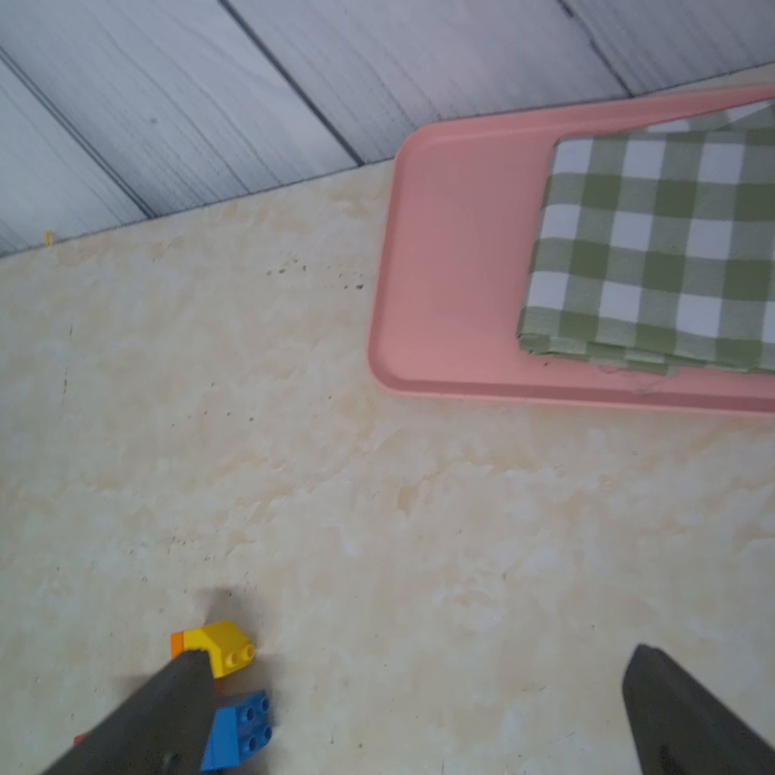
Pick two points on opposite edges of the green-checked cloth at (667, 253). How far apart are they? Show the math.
Actual size: about 15.8 cm
Edge pixels: (655, 370), (680, 132)
Size in the image = sqrt((680 - 655)^2 + (370 - 132)^2) = 239 px
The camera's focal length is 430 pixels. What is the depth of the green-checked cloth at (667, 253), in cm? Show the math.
Depth = focal length * actual size / size in the image = 430 * 15.8 / 239 = 28.4 cm
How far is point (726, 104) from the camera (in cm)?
30.5
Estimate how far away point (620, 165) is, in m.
0.302
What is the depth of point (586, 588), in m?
0.272
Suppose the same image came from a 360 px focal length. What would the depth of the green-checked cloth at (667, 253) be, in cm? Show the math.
Depth = focal length * actual size / size in the image = 360 * 15.8 / 239 = 23.8 cm
